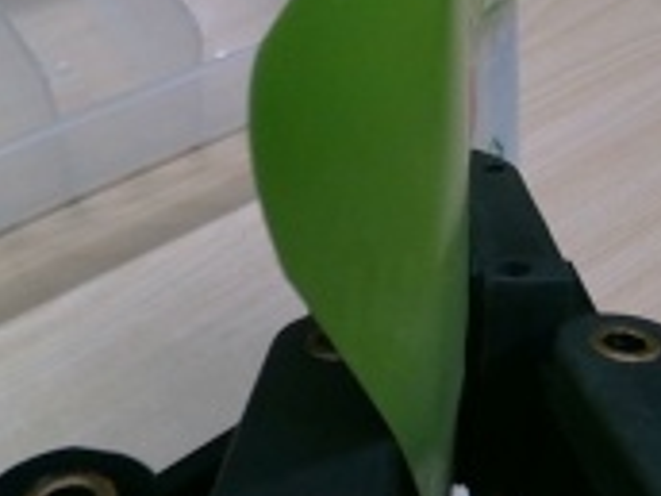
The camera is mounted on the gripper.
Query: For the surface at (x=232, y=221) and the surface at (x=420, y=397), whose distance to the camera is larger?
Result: The surface at (x=232, y=221)
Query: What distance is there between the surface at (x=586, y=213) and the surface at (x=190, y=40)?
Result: 6.5 inches
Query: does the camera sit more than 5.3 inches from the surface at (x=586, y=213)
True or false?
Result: True
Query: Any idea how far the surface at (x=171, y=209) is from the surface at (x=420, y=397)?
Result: 9.6 inches
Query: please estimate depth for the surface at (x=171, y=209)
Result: 12.1 inches
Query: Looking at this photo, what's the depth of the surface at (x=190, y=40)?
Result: 11.1 inches
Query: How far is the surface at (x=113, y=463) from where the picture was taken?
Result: 2.6 inches
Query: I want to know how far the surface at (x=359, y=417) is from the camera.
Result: 2.7 inches
